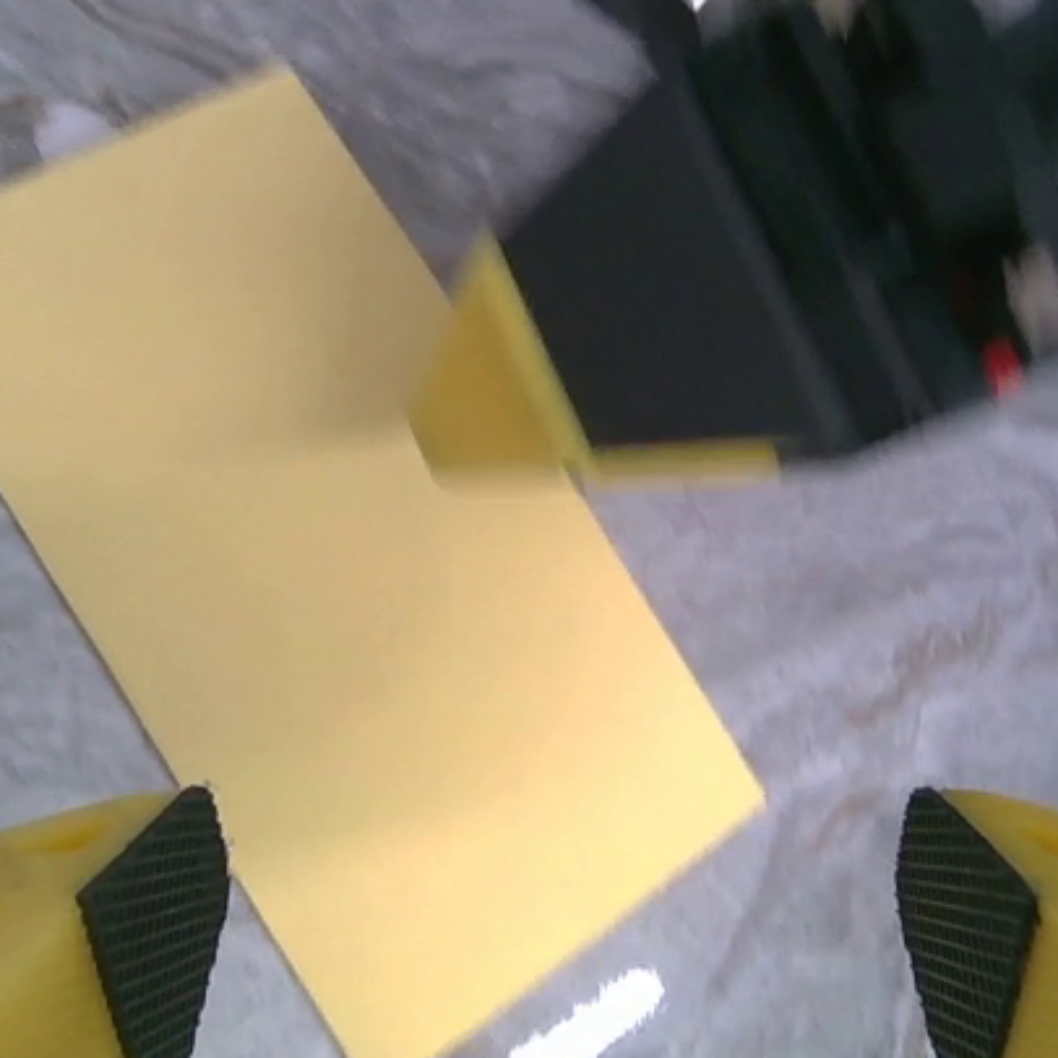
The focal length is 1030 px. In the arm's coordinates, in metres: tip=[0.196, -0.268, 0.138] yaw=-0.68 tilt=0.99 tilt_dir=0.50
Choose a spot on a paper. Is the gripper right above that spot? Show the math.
Paper: at (300, 592)
Spot straight below the gripper: (233, 894)
Error right in the image ≈ 0.006 m
Error up in the image ≈ 0.060 m
Image right, in the arm's axes = (cos(yaw), sin(yaw)) = (cos(-0.68), sin(-0.68)) = (0.778, -0.629)
Image up, in the arm's axes = (-sin(yaw), cos(yaw)) = (0.629, 0.778)
Move = error right · image right + error up · image up = 0.006 · (0.778, -0.629) + 0.060 · (0.629, 0.778) = (0.042, 0.043) m
Target = tip + move = (0.196, -0.268) + (0.042, 0.043) = (0.238, -0.225) m
Distance to move = √(0.042² + 0.043²) = 0.060 m
Lined up (within 0.02 m)? 0.060 ≥ 0.02, so no
